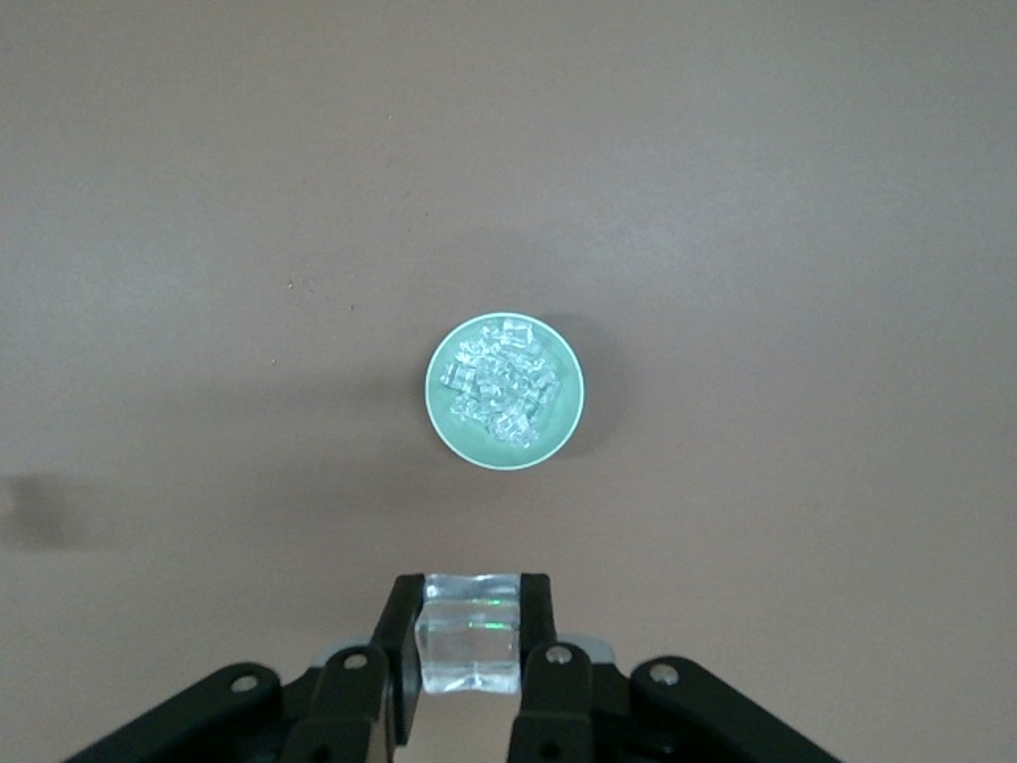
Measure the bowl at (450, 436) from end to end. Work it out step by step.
Physical size ≈ 13.6 cm
Edge pixels: (425, 391), (583, 391)
Size in pixels = 583 − 425 = 158 px
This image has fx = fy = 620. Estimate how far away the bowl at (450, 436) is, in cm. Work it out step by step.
Distance = focal length × physical size ÷ size in pixels = 620 × 13.6 ÷ 158 = 53.4 cm
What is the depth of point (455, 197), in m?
0.551
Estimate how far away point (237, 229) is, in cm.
56.8
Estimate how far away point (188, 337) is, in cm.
58.7
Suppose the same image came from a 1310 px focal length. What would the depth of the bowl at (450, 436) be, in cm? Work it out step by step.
Distance = focal length × physical size ÷ size in pixels = 1310 × 13.6 ÷ 158 = 112.8 cm
